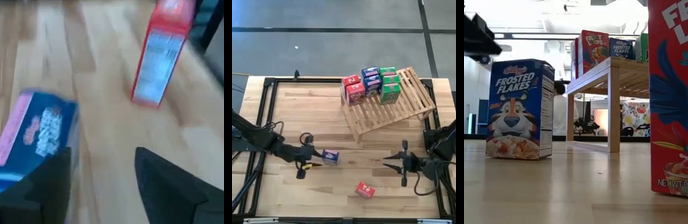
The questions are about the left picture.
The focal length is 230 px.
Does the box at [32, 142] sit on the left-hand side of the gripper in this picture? Yes
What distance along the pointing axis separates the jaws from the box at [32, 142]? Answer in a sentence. The box at [32, 142] lies ahead of the gripper tips, along the gripper axis, by 14 millimeters.
